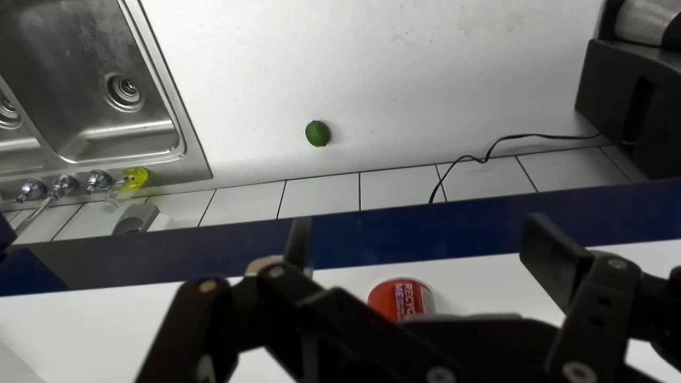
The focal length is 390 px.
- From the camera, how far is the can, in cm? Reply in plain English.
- Seen from the camera, the can lies at a depth of 30.7 centimeters.
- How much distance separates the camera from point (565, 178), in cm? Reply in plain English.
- Measured from the camera, point (565, 178) is 91.9 centimeters away.
